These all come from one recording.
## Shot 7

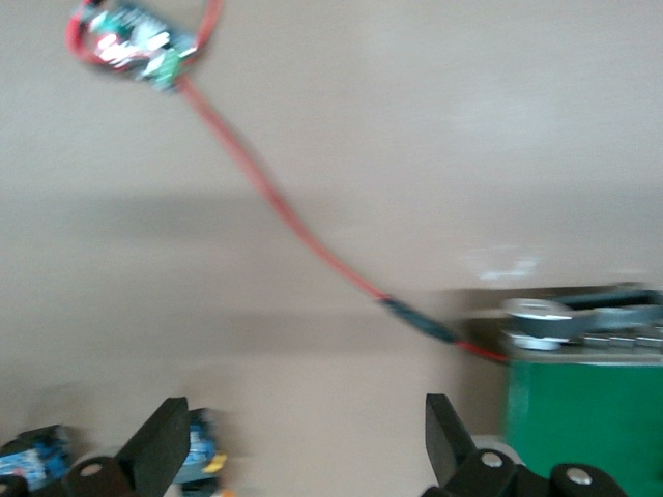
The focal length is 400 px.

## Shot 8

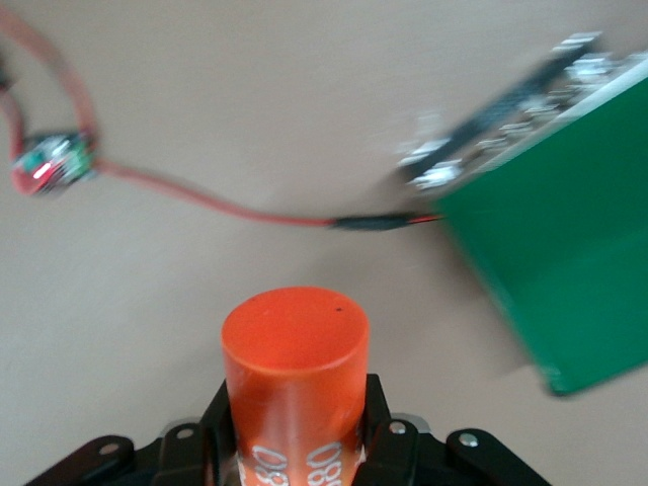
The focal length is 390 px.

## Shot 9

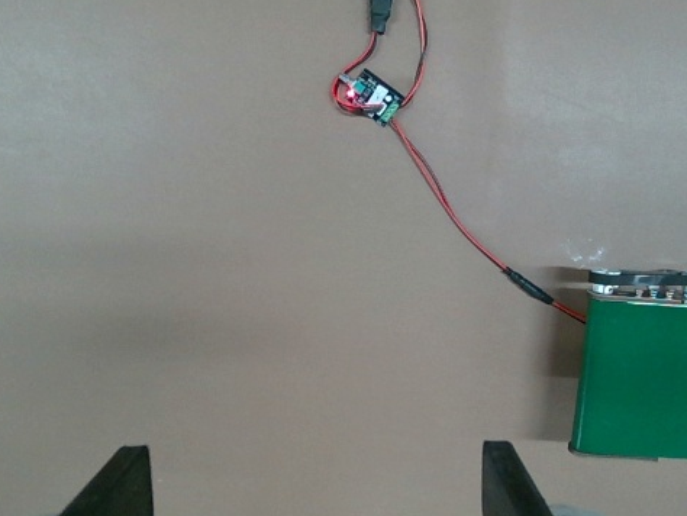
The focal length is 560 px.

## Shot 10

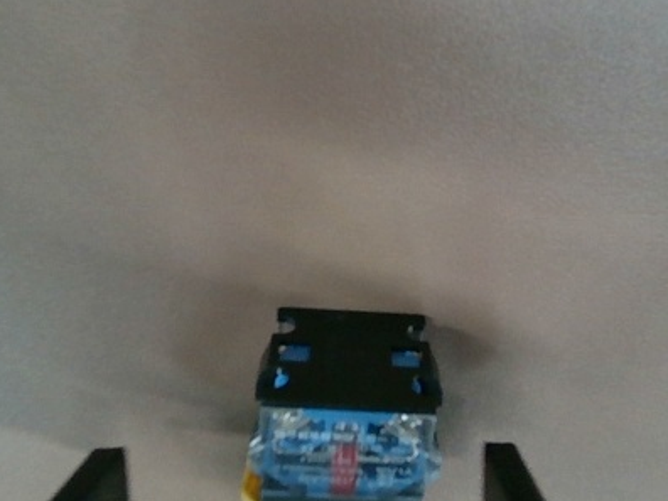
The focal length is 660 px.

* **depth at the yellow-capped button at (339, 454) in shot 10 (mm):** 127
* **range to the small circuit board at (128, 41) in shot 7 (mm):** 232
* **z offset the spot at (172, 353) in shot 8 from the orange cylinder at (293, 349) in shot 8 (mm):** 243
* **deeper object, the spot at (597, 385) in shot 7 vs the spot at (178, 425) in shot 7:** spot at (597, 385) in shot 7
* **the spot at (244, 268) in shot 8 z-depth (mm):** 317
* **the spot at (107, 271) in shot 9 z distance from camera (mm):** 580
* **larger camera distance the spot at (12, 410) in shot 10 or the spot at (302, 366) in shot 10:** spot at (12, 410) in shot 10
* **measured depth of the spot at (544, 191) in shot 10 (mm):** 123
